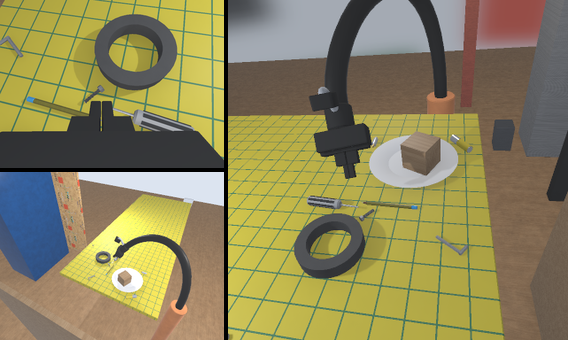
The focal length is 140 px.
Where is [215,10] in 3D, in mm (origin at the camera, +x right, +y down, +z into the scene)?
(172, -123, 242)

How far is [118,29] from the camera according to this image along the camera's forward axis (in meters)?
0.21

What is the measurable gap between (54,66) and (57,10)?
0.11 metres

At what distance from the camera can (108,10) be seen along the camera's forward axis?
0.817 feet

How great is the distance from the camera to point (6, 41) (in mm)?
237

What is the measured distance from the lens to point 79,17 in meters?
0.25

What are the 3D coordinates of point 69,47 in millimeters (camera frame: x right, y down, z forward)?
(-70, -60, 230)

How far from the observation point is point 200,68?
21.4cm

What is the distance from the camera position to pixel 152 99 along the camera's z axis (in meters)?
0.20

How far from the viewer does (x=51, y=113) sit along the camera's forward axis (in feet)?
0.66

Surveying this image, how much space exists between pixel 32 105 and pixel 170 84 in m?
0.20

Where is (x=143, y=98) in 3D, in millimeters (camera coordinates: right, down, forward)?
(43, 20, 204)

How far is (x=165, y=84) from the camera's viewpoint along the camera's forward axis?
209 millimetres

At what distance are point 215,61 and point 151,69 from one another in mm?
105

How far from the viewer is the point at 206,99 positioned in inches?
7.93

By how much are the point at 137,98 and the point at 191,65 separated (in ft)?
0.31
